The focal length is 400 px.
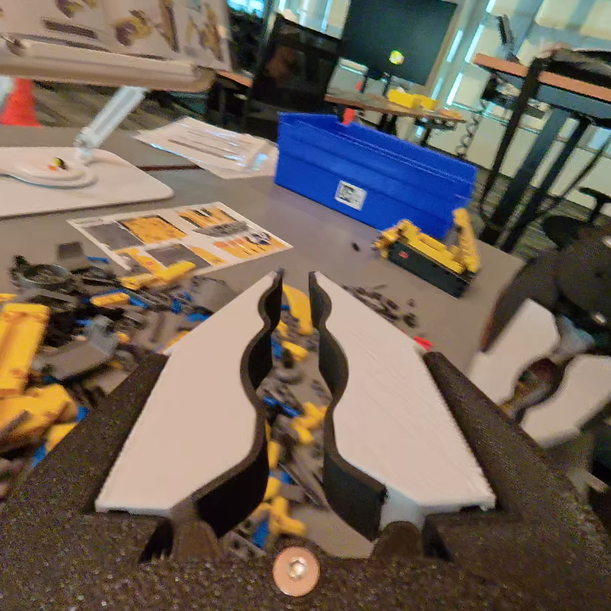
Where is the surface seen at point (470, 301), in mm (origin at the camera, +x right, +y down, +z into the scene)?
(198, -3, 483)

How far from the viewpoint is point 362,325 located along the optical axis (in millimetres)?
105

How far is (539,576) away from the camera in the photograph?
0.055 metres

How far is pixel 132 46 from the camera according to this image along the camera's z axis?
0.362 m

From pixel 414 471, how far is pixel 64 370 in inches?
8.49

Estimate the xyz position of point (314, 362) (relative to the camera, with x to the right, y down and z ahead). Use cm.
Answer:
(0.7, 4.5, 30.6)

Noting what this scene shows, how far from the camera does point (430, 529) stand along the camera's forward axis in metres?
0.061

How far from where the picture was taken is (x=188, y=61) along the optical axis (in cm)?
42.8

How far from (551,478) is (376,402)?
1.27 inches

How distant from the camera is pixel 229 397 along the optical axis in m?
0.082

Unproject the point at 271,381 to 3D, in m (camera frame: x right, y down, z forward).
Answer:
(-0.024, 0.053, 0.271)

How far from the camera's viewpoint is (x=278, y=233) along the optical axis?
0.494 meters

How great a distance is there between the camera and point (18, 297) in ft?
0.835

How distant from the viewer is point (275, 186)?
653mm
